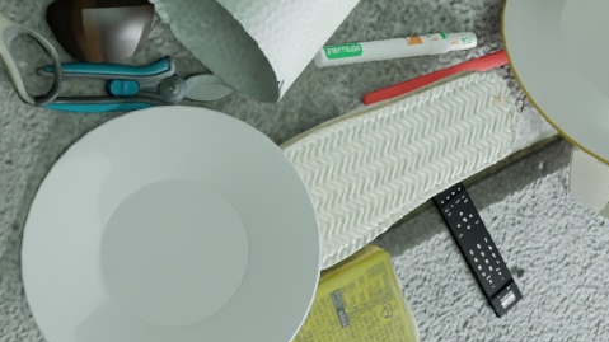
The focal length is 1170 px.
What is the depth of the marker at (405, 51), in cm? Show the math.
Opposite edges: (314, 57), (478, 40)
Actual size parallel to the image plane ≈ 13.4 cm
Apparent size = √((478 − 314)² + (57 − 40)²) = 165 px
Depth = focal length × actual size ÷ apparent size = 1170 × 13.4 ÷ 165 = 95.0 cm
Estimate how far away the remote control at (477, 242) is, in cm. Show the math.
Opposite edges: (446, 189), (510, 309)
Actual size parallel to the image plane ≈ 11.6 cm
Apparent size = √((510 − 446)² + (309 − 189)²) = 136 px
Depth = focal length × actual size ÷ apparent size = 1170 × 11.6 ÷ 136 = 99.8 cm
